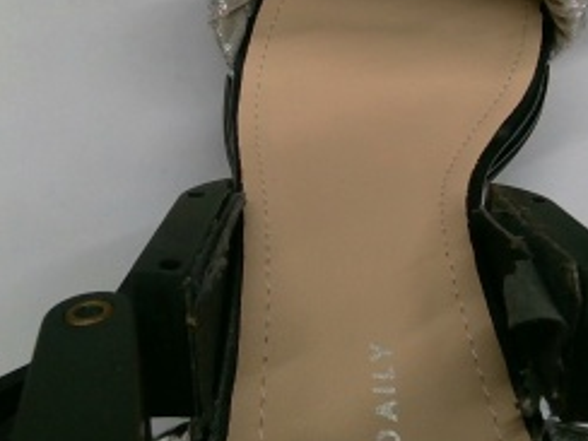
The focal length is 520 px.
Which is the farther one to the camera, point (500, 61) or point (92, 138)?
point (92, 138)

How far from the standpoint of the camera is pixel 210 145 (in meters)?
0.159

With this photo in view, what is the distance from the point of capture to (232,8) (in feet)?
0.394

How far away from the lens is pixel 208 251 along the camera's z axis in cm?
7.8

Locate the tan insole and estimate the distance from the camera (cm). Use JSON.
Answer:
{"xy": [384, 90], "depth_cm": 11.2}

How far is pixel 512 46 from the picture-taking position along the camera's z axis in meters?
0.124

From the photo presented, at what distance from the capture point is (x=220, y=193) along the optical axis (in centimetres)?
9.5

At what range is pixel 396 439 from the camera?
7.4cm

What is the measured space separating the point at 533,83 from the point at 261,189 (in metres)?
0.069

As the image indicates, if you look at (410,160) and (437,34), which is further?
(437,34)

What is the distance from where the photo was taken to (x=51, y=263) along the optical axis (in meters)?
0.145

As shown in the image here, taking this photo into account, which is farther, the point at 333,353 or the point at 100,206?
the point at 100,206

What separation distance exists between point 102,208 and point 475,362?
4.41 inches

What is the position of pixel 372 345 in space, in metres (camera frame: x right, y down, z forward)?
(0.012, 0.020, 0.082)

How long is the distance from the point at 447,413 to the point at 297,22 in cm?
9.2

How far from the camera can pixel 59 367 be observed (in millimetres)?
60

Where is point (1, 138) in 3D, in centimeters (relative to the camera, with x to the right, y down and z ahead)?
(-8.8, -2.5, 15.9)
